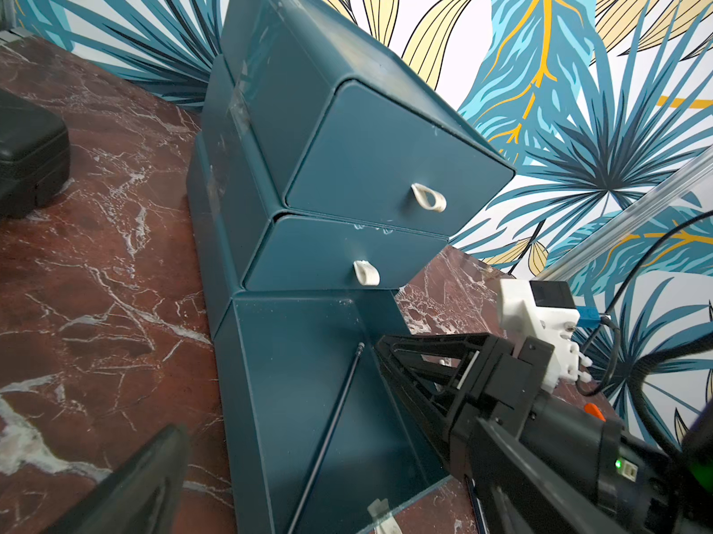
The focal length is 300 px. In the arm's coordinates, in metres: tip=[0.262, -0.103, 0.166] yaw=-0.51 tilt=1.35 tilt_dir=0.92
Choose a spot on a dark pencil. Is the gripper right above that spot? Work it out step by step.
Dark pencil: pixel (336, 416)
Going straight down, the gripper lands at: (194, 527)
Gap right in the image ≈ 0.100 m
Gap up in the image ≈ 0.082 m
Image right, in the arm's axes = (cos(yaw), sin(yaw)) = (cos(-0.51), sin(-0.51)) = (0.873, -0.488)
Image up, in the arm's axes = (-sin(yaw), cos(yaw)) = (0.488, 0.873)
Move = gap right * image right + gap up * image up = 0.100 * (0.873, -0.488) + 0.082 * (0.488, 0.873) = (0.127, 0.023) m
Goal = tip + move = (0.262, -0.103) + (0.127, 0.023) = (0.389, -0.080) m
Length of the move = sqrt(0.127^2 + 0.023^2) = 0.129 m
Lined up (within 0.02 m)? 0.129 >= 0.02, so no
